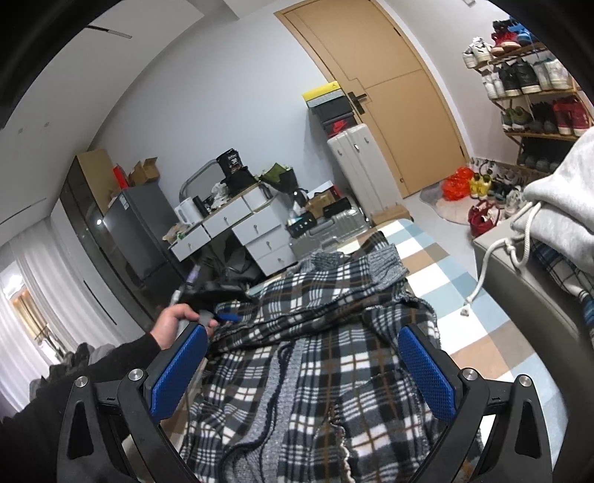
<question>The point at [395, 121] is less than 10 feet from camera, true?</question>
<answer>yes</answer>
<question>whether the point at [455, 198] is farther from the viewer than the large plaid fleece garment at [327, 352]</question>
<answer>yes</answer>
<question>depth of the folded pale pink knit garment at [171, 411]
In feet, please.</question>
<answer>no folded pale pink knit garment in this image</answer>
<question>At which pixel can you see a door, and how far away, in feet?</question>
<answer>[401, 93], 5 feet</answer>
